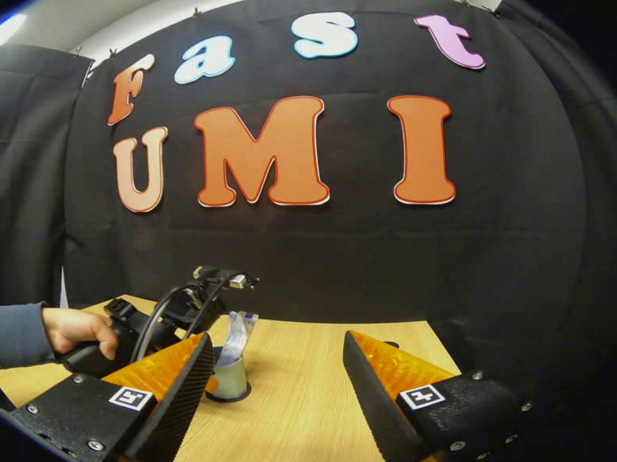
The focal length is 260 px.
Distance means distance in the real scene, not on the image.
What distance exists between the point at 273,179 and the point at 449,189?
421mm

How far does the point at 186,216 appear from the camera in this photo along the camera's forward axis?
669mm

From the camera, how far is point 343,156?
0.544 m

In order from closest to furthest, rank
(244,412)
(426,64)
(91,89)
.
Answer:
1. (244,412)
2. (426,64)
3. (91,89)

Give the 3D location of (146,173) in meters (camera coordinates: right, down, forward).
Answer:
(-0.522, -0.215, 0.677)

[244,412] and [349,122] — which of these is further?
[349,122]

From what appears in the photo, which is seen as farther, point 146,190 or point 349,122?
point 146,190

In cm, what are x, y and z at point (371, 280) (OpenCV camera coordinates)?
(16.2, 14.1, 61.4)

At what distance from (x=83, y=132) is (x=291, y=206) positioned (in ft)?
3.268

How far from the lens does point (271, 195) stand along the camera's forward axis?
0.598 meters

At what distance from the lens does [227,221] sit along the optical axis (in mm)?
644

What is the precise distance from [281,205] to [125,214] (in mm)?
599

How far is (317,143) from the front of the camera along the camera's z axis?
548mm

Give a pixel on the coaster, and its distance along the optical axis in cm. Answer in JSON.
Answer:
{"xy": [228, 398], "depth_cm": 33.6}

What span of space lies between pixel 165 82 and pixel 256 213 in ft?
2.108

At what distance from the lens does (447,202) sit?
523 mm

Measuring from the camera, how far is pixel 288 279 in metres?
0.657

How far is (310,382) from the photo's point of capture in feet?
1.333
